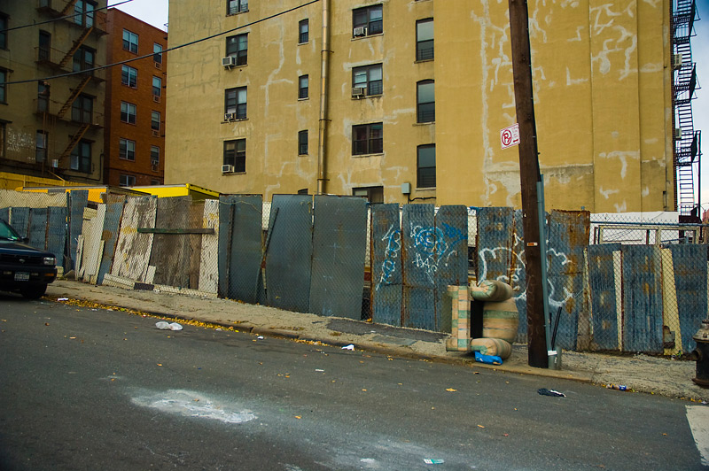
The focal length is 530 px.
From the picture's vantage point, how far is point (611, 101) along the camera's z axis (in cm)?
2008

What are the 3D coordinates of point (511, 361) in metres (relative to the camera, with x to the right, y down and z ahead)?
(2.48, 1.99, 8.35)

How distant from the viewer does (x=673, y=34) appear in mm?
23094

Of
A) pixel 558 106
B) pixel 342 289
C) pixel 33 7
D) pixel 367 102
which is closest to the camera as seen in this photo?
pixel 342 289

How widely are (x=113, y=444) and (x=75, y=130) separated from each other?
36.6 m

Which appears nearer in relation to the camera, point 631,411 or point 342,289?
point 631,411

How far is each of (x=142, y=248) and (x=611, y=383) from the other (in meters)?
11.6

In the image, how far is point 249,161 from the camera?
2800 cm

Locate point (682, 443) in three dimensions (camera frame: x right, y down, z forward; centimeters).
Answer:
(301, 191, 486)

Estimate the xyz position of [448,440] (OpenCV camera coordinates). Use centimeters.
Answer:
(81, 175, 452)

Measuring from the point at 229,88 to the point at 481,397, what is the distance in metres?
26.0

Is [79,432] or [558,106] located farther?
[558,106]

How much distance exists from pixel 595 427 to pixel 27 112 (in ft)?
119

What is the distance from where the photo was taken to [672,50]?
2045cm

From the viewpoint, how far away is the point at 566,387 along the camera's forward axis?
277 inches

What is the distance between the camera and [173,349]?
745 centimetres

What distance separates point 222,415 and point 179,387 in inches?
40.3

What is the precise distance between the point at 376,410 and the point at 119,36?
4247cm

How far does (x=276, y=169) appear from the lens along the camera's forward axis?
1069 inches

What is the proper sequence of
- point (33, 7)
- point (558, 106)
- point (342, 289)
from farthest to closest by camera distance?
1. point (33, 7)
2. point (558, 106)
3. point (342, 289)

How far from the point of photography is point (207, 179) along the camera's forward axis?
29.2m

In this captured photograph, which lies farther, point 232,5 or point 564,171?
point 232,5

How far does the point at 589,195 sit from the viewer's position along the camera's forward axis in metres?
20.5
